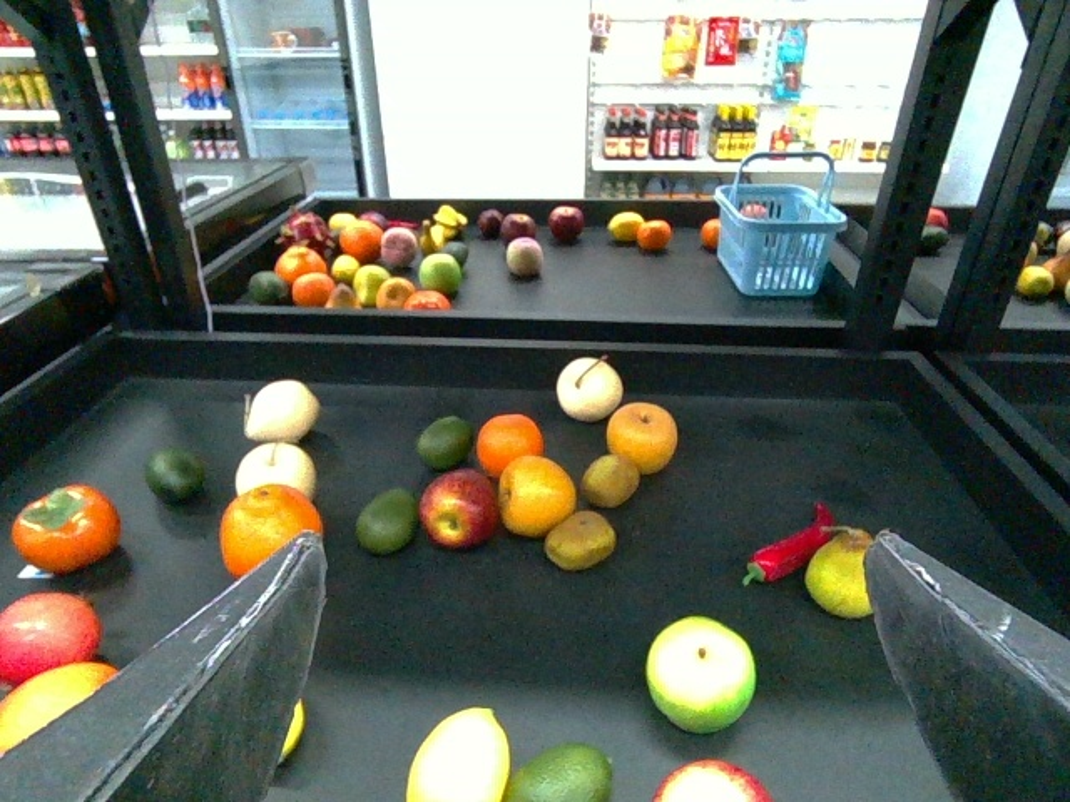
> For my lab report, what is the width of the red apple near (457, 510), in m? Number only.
0.079
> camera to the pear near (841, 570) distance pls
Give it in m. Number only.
0.592
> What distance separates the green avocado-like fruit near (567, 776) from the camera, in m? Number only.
0.443
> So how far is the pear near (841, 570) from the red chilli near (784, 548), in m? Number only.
0.071
